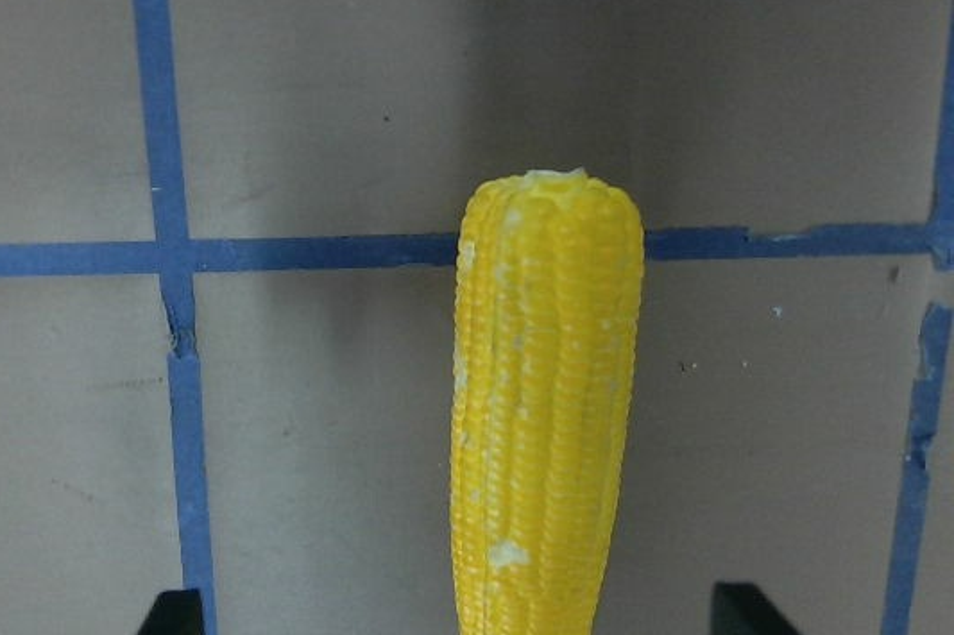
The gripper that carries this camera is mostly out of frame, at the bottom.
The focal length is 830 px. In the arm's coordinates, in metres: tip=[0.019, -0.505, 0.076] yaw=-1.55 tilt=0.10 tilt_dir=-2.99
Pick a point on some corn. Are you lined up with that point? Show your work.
Corn: pixel (550, 251)
Spot straight below the gripper: (423, 441)
Gap right in the picture ≈ 0.024 m
Gap up in the picture ≈ 0.065 m
Picture right, in the arm's axes = (cos(yaw), sin(yaw)) = (cos(-1.55), sin(-1.55)) = (0.021, -1.000)
Picture up, in the arm's axes = (-sin(yaw), cos(yaw)) = (1.000, 0.021)
Move = gap right · picture right + gap up · picture up = 0.024 · (0.021, -1.000) + 0.065 · (1.000, 0.021) = (0.066, -0.023) m
New position = tip + move = (0.019, -0.505) + (0.066, -0.023) = (0.085, -0.528) m
Length of the move = √(0.066² + (-0.023)²) = 0.070 m
Lined up (within 0.02 m)? 0.070 ≥ 0.02, so no
